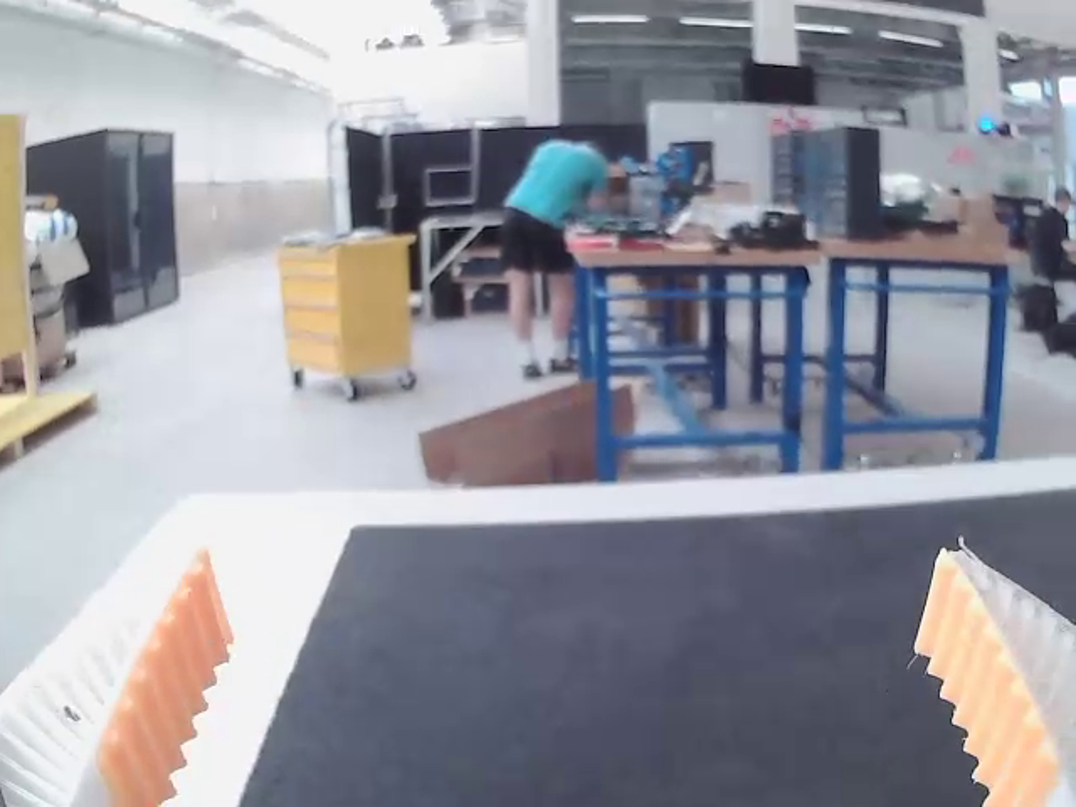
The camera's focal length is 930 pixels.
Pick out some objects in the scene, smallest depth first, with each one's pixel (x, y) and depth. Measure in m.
- black mat: [732, 661]; 0.704 m
- blue workbench: [933, 264]; 3.042 m
- brown cardboard sheet: [547, 437]; 3.416 m
- wooden pallet: [24, 421]; 4.152 m
- yellow tool cabinet: [348, 316]; 4.862 m
- black server cabinet: [118, 185]; 6.895 m
- black monitor: [760, 83]; 6.896 m

